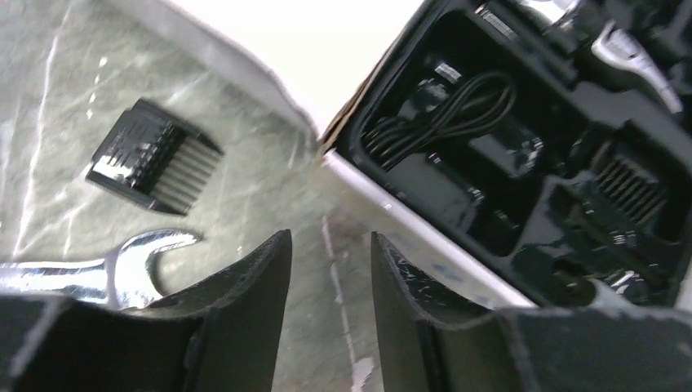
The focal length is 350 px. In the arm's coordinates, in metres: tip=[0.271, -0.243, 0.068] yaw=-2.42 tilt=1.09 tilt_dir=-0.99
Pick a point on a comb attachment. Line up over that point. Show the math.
Comb attachment: at (155, 155)
Spot straight below the gripper: (309, 245)
Offset right in the image: about -0.083 m
Offset up in the image: about 0.042 m
Image right, in the arm's axes = (cos(yaw), sin(yaw)) = (cos(-2.42), sin(-2.42)) = (-0.751, -0.661)
Image up, in the arm's axes = (-sin(yaw), cos(yaw)) = (0.661, -0.751)
Move = offset right * image right + offset up * image up = -0.083 * (-0.751, -0.661) + 0.042 * (0.661, -0.751) = (0.090, 0.023) m
New position = tip + move = (0.271, -0.243) + (0.090, 0.023) = (0.361, -0.220) m
Distance to move = sqrt(0.090^2 + 0.023^2) = 0.093 m
Lined up already (within 0.02 m)? 0.093 >= 0.02, so no
